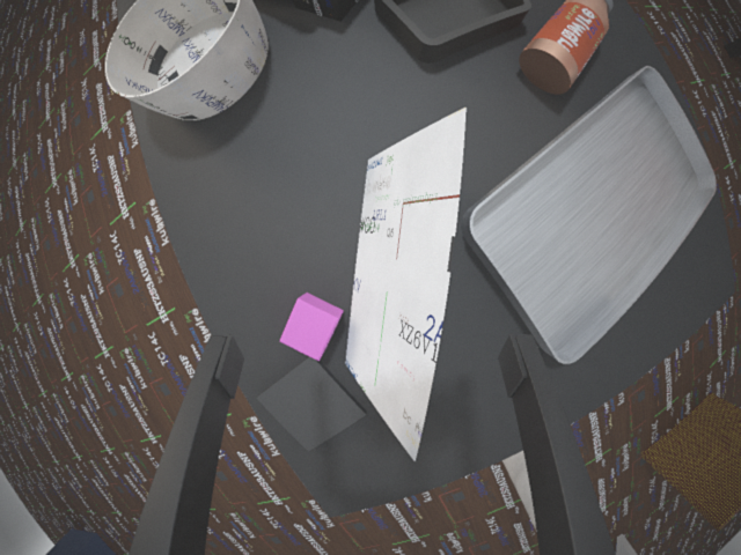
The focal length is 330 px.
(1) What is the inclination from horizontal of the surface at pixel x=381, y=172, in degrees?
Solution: 68
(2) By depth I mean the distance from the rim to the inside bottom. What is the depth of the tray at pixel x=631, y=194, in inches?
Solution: 1.0
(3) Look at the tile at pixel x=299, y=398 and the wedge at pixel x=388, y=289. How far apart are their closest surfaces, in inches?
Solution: 0.5
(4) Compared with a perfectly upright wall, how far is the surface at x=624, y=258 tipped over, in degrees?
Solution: 90
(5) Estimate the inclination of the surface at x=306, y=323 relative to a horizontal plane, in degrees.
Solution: 0
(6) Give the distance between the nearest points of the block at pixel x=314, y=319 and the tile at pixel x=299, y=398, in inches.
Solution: 0.3
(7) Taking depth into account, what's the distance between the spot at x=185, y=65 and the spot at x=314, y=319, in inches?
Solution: 10.0
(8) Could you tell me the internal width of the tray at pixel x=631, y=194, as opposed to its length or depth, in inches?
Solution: 5.3
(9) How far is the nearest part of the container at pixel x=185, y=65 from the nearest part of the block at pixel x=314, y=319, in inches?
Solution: 6.4
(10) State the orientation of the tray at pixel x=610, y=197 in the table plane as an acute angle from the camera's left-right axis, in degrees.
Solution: 39
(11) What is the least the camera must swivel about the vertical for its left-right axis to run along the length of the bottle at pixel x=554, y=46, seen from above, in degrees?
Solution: 52
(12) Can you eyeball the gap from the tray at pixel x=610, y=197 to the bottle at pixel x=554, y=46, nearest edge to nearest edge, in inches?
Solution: 0.9
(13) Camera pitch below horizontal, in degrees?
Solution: 83
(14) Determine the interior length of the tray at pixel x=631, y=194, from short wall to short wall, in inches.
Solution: 10.1
